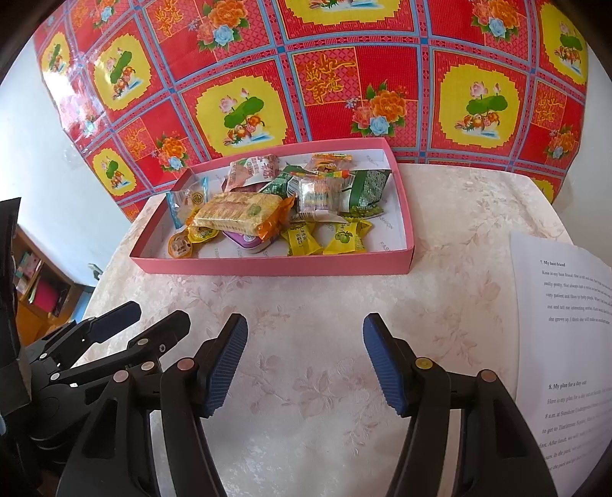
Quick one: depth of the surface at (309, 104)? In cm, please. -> 22.4 centimeters
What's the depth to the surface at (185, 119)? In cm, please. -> 24.3 centimeters
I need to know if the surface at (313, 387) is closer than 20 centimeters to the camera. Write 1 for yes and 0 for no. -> 1
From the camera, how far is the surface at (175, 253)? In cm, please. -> 21.7 centimeters
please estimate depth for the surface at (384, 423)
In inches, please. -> 4.4 inches
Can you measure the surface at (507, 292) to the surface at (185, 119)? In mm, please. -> 399 millimeters
